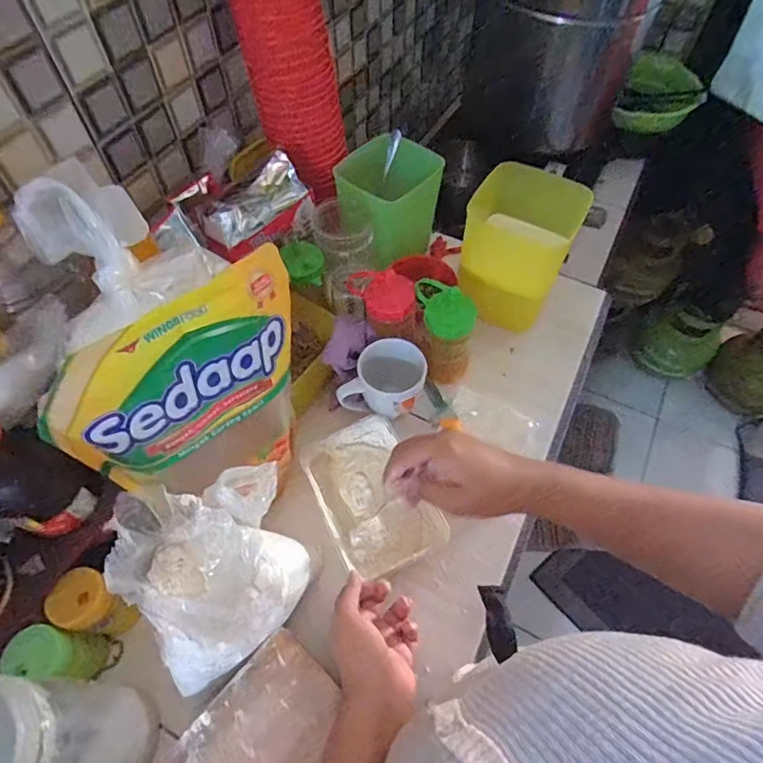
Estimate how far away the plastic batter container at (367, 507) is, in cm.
56.1
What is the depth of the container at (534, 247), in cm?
66.3
